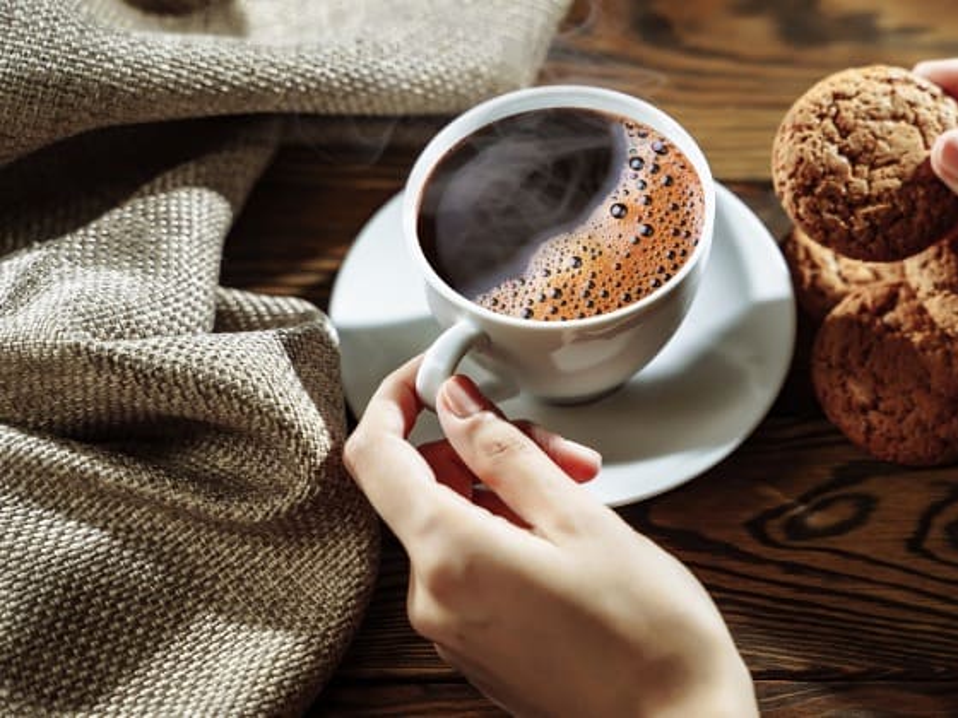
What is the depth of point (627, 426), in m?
0.56
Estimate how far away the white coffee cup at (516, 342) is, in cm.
52.2
